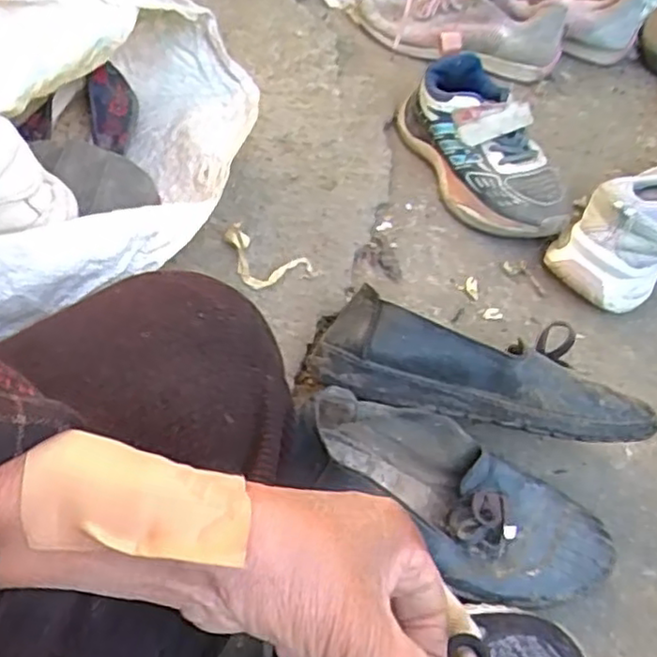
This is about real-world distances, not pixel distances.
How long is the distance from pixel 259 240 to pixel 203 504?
0.378 metres

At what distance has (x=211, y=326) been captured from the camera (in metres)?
0.316

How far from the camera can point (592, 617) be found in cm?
42.5

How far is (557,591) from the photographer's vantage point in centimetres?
41.0

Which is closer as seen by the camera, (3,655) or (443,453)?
(3,655)

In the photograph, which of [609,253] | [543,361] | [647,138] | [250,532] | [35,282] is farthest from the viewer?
[647,138]

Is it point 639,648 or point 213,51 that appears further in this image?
point 213,51

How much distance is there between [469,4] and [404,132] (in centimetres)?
17.9

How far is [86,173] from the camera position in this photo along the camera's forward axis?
0.487 m

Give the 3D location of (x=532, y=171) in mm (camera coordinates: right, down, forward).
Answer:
(179, -138, 604)

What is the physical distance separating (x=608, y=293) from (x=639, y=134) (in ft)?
0.919

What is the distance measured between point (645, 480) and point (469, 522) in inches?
5.98

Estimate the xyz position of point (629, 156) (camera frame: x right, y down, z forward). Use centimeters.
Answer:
(31.4, -18.0, 71.8)

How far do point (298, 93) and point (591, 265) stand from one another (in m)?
0.340

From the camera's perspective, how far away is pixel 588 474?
490 millimetres

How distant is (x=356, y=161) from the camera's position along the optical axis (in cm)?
65.6

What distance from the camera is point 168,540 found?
209mm

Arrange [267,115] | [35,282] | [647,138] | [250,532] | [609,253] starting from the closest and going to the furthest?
[250,532] → [35,282] → [609,253] → [267,115] → [647,138]

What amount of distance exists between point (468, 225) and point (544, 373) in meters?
0.225

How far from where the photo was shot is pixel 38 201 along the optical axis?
1.363ft

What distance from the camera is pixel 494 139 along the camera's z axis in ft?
1.999

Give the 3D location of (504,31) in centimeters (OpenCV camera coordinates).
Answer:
(19.1, -32.3, 74.7)

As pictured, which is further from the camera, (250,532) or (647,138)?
(647,138)
